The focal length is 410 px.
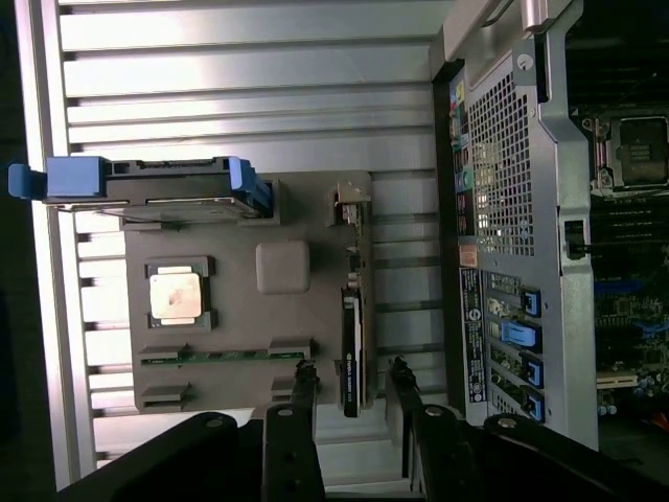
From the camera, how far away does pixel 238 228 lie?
36.3 centimetres

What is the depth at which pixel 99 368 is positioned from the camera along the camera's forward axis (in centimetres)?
37.3

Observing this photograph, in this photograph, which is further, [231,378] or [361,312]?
[231,378]

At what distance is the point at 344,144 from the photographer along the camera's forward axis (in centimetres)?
37.0

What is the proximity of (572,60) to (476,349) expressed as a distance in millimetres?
264

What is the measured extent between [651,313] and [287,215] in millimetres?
336

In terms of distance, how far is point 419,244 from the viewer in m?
0.38

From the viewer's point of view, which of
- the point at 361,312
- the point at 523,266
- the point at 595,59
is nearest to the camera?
the point at 523,266

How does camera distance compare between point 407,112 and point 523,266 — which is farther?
point 407,112

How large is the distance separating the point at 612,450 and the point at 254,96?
418 millimetres

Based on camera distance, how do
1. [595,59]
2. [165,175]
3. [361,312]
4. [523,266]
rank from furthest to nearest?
[595,59] > [361,312] > [523,266] > [165,175]

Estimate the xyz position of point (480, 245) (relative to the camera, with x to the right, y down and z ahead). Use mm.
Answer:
(111, -8, 312)

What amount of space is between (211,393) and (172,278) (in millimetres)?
109

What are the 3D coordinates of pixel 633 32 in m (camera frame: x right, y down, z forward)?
(0.248, -0.184, 0.336)

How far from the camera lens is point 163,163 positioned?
21.3cm

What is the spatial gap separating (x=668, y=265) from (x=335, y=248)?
29.8 cm

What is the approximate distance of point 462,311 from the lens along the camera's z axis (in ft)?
1.19

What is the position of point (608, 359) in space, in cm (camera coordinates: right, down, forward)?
(24.5, 9.2, 36.2)

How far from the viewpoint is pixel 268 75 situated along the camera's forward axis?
366mm

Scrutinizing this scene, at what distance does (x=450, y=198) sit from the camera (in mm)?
356

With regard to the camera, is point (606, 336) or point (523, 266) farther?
point (606, 336)

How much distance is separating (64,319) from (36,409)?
3.729 feet

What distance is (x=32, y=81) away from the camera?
1.179 ft
